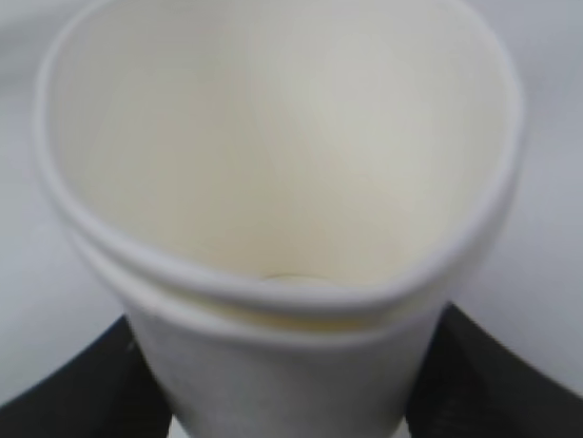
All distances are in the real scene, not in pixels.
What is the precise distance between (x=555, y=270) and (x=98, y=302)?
179 millimetres

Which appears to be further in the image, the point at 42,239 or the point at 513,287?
the point at 42,239

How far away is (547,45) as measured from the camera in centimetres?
30.2

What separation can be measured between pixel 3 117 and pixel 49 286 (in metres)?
0.166

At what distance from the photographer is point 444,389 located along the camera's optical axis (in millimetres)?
91

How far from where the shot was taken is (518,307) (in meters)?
0.185

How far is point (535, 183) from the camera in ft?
0.742

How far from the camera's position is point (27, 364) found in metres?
0.199

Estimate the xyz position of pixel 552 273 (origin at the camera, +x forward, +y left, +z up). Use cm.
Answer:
(19.3, -9.6, -2.0)

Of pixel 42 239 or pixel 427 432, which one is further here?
pixel 42 239

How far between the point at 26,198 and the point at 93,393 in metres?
0.225

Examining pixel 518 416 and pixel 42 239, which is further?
pixel 42 239

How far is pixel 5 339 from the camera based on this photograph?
0.209 meters

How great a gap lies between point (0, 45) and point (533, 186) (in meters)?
0.411

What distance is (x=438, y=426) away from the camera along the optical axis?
0.308 feet

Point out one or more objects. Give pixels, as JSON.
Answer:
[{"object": "cup", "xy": [283, 177]}]

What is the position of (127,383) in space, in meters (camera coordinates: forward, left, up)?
(0.081, 0.025, -0.025)

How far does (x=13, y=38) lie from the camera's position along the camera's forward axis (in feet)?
1.396
